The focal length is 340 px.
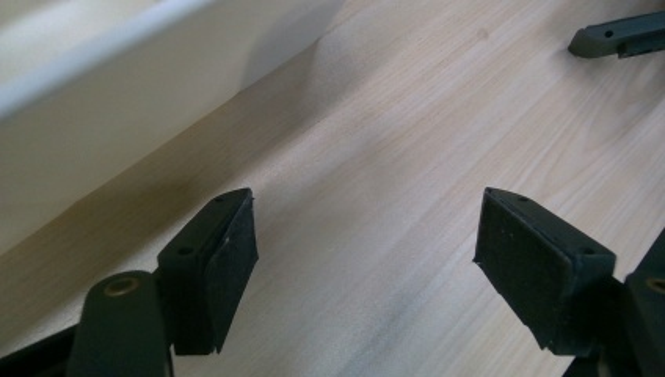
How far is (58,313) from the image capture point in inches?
3.95

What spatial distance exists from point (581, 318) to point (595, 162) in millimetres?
151

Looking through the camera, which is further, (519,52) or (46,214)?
(519,52)

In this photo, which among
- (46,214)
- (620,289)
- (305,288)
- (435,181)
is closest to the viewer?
(620,289)

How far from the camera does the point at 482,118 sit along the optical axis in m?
0.155

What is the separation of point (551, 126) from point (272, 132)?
14.0 centimetres

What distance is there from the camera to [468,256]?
149 mm

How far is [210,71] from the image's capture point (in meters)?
0.073

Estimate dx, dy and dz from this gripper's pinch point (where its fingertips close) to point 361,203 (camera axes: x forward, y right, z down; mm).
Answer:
(20, 2, -2)

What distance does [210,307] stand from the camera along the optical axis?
0.067m

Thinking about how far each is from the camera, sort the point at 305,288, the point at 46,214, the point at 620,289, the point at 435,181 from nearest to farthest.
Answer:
the point at 620,289 < the point at 46,214 < the point at 305,288 < the point at 435,181

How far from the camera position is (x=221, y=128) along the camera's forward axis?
0.118 metres

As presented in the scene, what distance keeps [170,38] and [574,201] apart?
0.196m

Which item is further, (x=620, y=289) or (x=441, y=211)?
(x=441, y=211)

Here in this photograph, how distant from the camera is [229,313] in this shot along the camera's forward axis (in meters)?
0.077

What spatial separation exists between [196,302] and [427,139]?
0.113 metres

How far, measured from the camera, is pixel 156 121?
8.1 centimetres

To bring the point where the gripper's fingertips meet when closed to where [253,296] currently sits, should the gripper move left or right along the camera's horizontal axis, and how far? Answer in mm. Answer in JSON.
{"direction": "left", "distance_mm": 37}

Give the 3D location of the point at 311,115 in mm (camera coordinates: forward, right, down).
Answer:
(129, -8, -28)

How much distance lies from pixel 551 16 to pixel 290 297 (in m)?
0.187

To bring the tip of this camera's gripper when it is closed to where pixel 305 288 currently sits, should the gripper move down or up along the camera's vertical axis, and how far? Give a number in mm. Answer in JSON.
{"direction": "down", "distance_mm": 29}

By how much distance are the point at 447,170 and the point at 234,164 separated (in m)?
0.089

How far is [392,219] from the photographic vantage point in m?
0.138

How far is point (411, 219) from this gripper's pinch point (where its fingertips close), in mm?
36

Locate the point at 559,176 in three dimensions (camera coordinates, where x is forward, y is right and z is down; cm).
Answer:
(17.0, 11.4, -0.6)

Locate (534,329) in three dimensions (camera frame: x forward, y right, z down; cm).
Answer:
(7.4, 4.4, 3.1)
